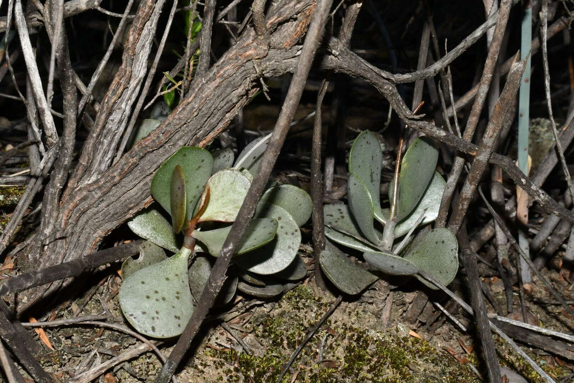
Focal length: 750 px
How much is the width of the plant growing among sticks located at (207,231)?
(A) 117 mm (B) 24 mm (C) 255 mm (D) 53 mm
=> (A)
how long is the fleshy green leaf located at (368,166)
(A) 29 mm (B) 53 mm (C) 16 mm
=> (B)
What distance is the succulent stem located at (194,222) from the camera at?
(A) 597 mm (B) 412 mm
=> (B)
